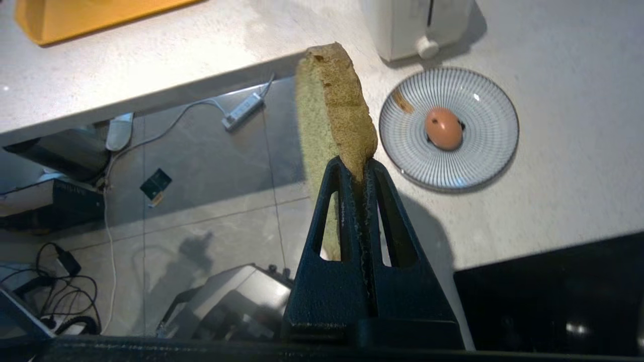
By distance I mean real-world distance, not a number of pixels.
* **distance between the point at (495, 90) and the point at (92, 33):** 73 centimeters
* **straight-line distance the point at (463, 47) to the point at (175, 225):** 129 centimeters
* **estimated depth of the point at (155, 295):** 130 centimeters
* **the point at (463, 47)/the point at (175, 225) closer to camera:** the point at (463, 47)
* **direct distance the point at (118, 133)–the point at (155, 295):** 79 centimeters
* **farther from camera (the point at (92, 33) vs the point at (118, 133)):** the point at (118, 133)
